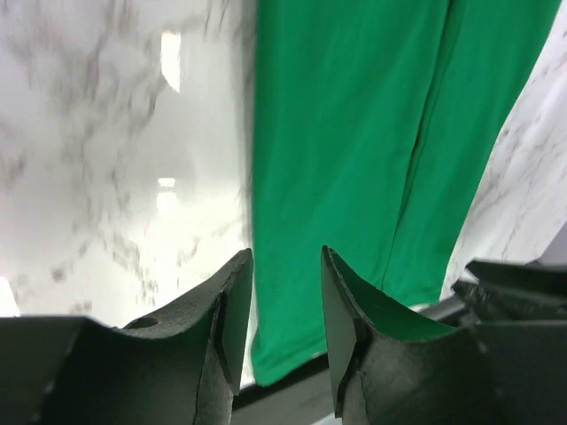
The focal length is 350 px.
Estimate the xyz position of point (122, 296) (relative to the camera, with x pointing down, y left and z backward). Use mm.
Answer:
(43, 87, -180)

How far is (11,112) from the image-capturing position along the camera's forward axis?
0.379 ft

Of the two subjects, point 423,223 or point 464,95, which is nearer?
point 464,95

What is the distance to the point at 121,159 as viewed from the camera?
14.3 cm

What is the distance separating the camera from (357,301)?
8.9 centimetres

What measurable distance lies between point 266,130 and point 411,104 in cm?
9.8

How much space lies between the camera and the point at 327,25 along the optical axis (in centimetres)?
15.1

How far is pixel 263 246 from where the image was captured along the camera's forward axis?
0.205 m

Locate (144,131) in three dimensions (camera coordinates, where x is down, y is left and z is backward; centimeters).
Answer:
(-3.4, 5.9, -14.2)

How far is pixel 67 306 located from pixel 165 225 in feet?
0.199

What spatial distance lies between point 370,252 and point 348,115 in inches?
5.04

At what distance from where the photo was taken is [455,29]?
7.43 inches

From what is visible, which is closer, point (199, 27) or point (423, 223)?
point (199, 27)

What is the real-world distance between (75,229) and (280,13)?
0.124 meters

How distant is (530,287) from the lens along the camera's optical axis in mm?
307

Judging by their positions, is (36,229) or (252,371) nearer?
(36,229)

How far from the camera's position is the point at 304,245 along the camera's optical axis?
8.84 inches

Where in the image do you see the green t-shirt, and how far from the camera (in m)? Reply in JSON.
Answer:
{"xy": [355, 134], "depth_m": 0.194}
